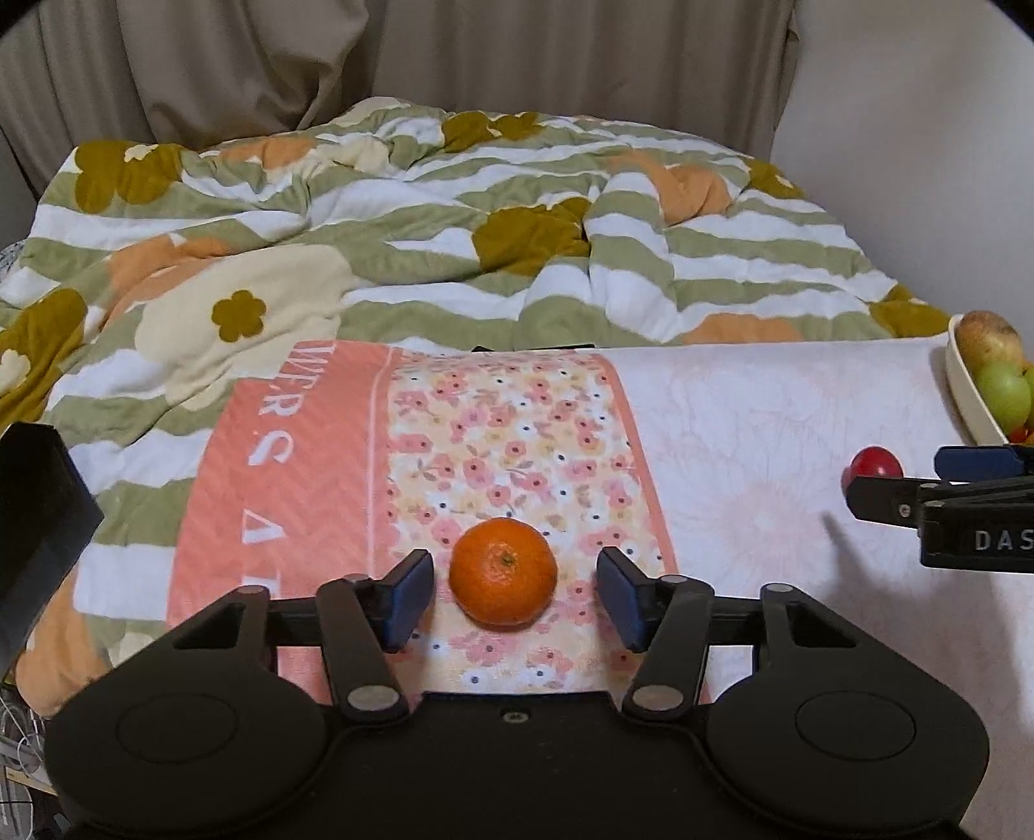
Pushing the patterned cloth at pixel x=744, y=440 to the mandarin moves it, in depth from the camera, closer
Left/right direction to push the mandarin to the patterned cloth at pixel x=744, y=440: right.
